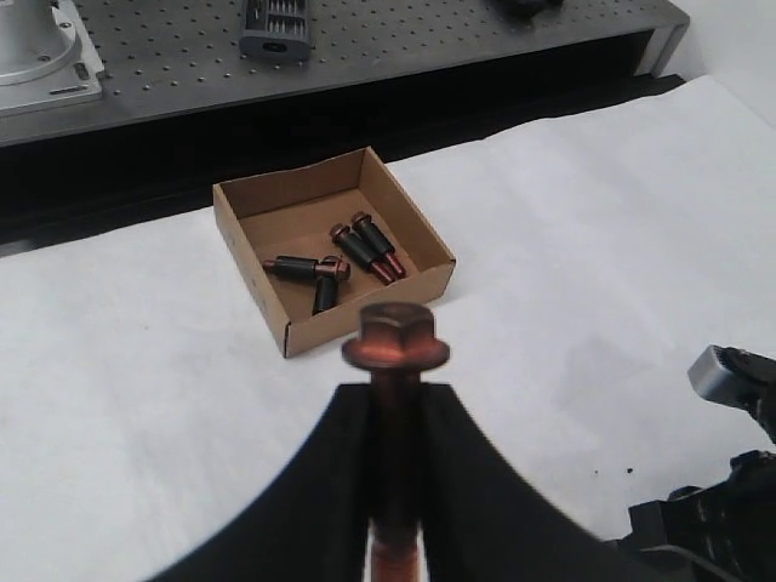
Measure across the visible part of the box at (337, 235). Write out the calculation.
True size ≈ 15.6 cm
Edge pixels: (242, 275), (414, 205)
Size in the image = √((414 − 242)² + (275 − 205)²) = 186 px
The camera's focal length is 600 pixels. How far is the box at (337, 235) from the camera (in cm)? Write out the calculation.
Distance = focal length × true size / size in the image = 600 × 15.6 / 186 = 50.3 cm
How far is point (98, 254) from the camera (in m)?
0.493
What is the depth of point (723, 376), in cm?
31.0
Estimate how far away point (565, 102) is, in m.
0.758
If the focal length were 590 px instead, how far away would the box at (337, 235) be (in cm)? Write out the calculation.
Distance = focal length × true size / size in the image = 590 × 15.6 / 186 = 49.5 cm
